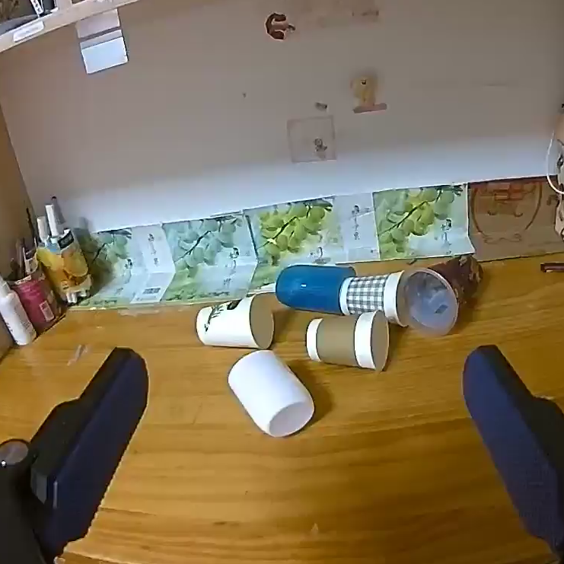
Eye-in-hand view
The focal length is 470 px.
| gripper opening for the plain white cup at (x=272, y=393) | 2.6 inches |
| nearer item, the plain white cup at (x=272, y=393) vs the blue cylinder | the plain white cup |
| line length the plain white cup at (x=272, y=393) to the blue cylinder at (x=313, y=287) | 8.0 inches |
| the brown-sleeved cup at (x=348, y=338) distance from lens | 20.2 inches |
